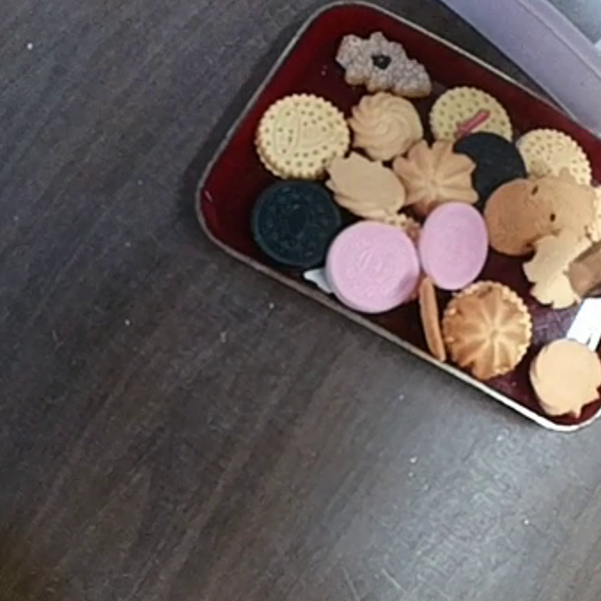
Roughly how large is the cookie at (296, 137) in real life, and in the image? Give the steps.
Real size ≈ 4.6 cm
Edges: (257, 137), (348, 137)
Size in the image = 348 - 257 = 91 px
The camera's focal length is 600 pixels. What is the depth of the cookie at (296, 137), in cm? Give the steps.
Distance from the camera = focal length * real size / size in the image = 600 * 4.6 / 91 = 30.3 cm
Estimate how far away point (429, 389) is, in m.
0.30
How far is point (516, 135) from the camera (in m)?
0.32
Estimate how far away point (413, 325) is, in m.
0.30
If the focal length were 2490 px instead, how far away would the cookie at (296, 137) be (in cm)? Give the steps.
Distance from the camera = focal length * real size / size in the image = 2490 * 4.6 / 91 = 125.9 cm
